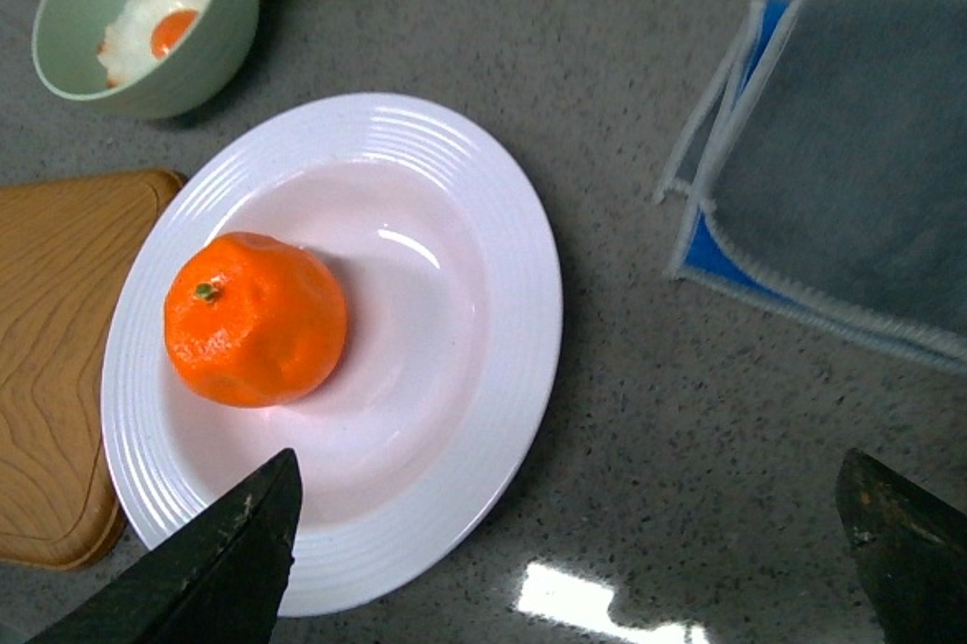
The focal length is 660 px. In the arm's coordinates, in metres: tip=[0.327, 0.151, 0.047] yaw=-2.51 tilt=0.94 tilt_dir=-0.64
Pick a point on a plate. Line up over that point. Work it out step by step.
Plate: pixel (425, 219)
Going straight down, the gripper lands at: (678, 524)
Gap right in the image ≈ -0.099 m
Gap up in the image ≈ 0.131 m
Image right, in the arm's axes = (cos(yaw), sin(yaw)) = (cos(-2.51), sin(-2.51)) = (-0.807, -0.590)
Image up, in the arm's axes = (-sin(yaw), cos(yaw)) = (0.590, -0.807)
Move = gap right × image right + gap up × image up = -0.099 × (-0.807, -0.590) + 0.131 × (0.590, -0.807) = (0.157, -0.047) m
Target = tip + move = (0.327, 0.151) + (0.157, -0.047) = (0.484, 0.104) m
Length of the move = √(0.157² + (-0.047)²) = 0.164 m
Lined up before the move (within 0.02 m)? 0.164 ≥ 0.02, so no
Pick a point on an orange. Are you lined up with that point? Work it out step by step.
Orange: pixel (254, 307)
Going straight down, the gripper lands at: (678, 524)
Gap right in the image ≈ -0.144 m
Gap up in the image ≈ 0.076 m
Image right, in the arm's axes = (cos(yaw), sin(yaw)) = (cos(-2.51), sin(-2.51)) = (-0.807, -0.590)
Image up, in the arm's axes = (-sin(yaw), cos(yaw)) = (0.590, -0.807)
Move = gap right × image right + gap up × image up = -0.144 × (-0.807, -0.590) + 0.076 × (0.590, -0.807) = (0.161, 0.024) m
Target = tip + move = (0.327, 0.151) + (0.161, 0.024) = (0.488, 0.175) m
Length of the move = √(0.161² + 0.024²) = 0.163 m
Lined up (within 0.02 m)? 0.163 ≥ 0.02, so no
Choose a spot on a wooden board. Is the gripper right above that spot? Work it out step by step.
Wooden board: pixel (56, 246)
Going straight down, the gripper lands at: (678, 524)
Gap right in the image ≈ -0.334 m
Gap up in the image ≈ 0.153 m
Image right, in the arm's axes = (cos(yaw), sin(yaw)) = (cos(-2.51), sin(-2.51)) = (-0.807, -0.590)
Image up, in the arm's axes = (-sin(yaw), cos(yaw)) = (0.590, -0.807)
Move = gap right × image right + gap up × image up = -0.334 × (-0.807, -0.590) + 0.153 × (0.590, -0.807) = (0.360, 0.074) m
Target = tip + move = (0.327, 0.151) + (0.360, 0.074) = (0.687, 0.225) m
Length of the move = √(0.360² + 0.074²) = 0.368 m
Lined up (within 0.02 m)? 0.368 ≥ 0.02, so no
